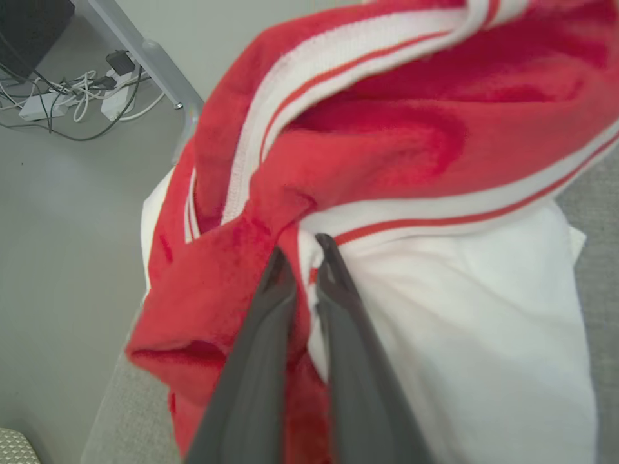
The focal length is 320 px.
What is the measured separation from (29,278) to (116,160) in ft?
1.296

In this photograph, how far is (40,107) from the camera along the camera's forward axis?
129.6cm

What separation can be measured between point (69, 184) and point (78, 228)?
218mm

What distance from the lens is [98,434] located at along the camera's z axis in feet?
0.551

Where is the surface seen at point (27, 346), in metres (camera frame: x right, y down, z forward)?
(-0.602, 0.245, 0.663)

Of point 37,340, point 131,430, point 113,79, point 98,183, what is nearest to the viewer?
point 131,430

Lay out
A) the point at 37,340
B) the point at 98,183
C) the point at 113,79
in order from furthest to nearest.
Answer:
the point at 113,79, the point at 98,183, the point at 37,340

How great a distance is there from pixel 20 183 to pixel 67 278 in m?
0.539

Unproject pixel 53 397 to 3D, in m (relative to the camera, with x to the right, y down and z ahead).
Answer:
(-0.473, 0.306, 0.575)

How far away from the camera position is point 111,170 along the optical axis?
0.948 m

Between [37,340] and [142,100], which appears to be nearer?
[37,340]

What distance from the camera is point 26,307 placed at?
2.369ft

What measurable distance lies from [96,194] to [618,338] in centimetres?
111.8

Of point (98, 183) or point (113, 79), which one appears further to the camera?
point (113, 79)

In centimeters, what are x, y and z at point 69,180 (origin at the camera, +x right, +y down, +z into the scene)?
(-77.9, -16.7, 101.1)

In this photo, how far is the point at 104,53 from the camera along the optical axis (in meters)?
1.246

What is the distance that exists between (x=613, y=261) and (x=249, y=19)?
0.554m

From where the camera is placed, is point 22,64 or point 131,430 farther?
point 22,64

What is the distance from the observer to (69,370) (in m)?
0.607

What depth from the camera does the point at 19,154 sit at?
1197 mm

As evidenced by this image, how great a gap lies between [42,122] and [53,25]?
16.30 inches

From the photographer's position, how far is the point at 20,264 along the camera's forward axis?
83.1cm

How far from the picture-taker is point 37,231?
0.916 m
